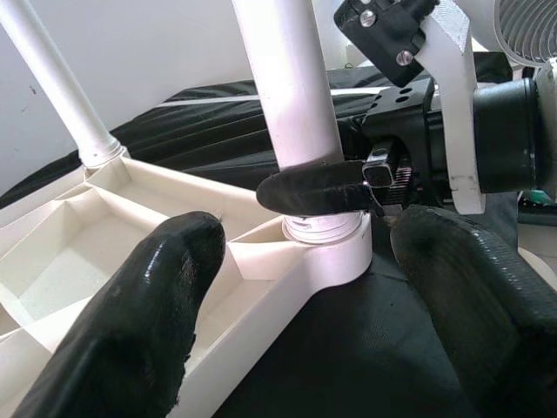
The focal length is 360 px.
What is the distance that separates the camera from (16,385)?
0.206m

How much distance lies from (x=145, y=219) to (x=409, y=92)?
23.7cm

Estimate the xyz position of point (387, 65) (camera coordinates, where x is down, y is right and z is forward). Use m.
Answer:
(-0.056, 0.040, 0.139)

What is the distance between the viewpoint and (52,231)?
326 millimetres

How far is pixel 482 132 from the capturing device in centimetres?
13.5

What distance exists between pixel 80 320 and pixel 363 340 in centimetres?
15.7

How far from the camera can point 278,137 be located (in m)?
0.188

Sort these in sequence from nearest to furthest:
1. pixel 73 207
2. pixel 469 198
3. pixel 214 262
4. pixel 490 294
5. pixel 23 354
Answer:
pixel 490 294 < pixel 214 262 < pixel 469 198 < pixel 23 354 < pixel 73 207

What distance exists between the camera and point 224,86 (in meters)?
0.683

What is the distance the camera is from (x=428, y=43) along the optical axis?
125 millimetres

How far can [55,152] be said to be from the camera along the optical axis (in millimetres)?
545

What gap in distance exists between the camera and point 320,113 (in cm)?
17.7

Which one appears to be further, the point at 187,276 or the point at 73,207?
the point at 73,207

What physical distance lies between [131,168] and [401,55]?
32.7cm

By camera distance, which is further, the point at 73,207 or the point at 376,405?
the point at 73,207

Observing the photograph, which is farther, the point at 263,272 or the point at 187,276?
the point at 263,272

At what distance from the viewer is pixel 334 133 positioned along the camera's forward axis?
0.185m

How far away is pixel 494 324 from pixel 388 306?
0.473 feet

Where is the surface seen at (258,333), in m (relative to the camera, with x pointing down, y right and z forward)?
(0.065, -0.013, 0.188)

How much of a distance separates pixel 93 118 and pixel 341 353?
13.55 inches

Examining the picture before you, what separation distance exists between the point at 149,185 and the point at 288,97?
0.242 meters

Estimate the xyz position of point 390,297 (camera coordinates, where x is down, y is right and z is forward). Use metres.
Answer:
(0.050, 0.061, 0.206)

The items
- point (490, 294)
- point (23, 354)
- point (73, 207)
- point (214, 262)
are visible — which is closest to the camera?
point (490, 294)
